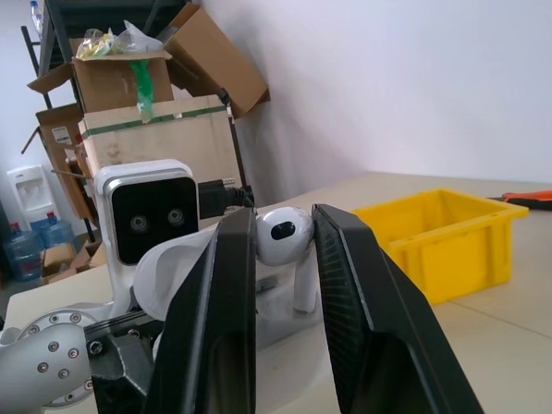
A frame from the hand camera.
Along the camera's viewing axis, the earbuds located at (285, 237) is 95 mm out.
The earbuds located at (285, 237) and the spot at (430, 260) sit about 302 mm from each other.
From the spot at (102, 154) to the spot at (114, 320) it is 844 mm.
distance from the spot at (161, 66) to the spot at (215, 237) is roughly 1023 mm
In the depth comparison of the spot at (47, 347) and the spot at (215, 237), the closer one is the spot at (215, 237).
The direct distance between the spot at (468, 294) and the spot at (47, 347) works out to 382 mm.
